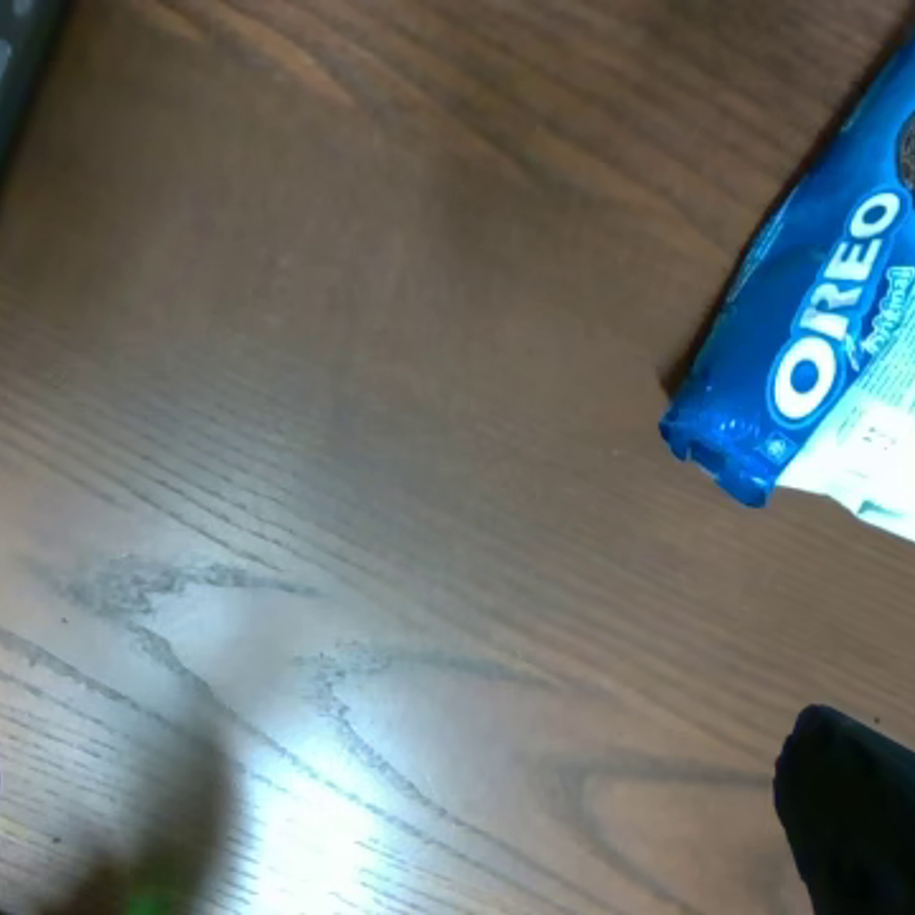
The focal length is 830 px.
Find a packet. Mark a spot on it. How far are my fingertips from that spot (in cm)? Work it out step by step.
Where the fingertips would meet: pixel (370, 751), depth ≈ 9.5 cm
Packet: pixel (822, 283), depth ≈ 29.0 cm
Ahead = object depth - fingertip depth = 29.0 - 9.5 = 19.5 cm
Right of the fingertips ≈ 15.8 cm
Down from the fingertips ≈ -9.6 cm
Total distance = sqrt(ahead^2 + right^2 + down^2) = sqrt(19.5^2 + 15.8^2 + (-9.6)^2) = 26.9 cm
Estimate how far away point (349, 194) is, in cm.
32.0
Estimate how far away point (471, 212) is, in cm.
32.0
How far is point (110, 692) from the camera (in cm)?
34.7
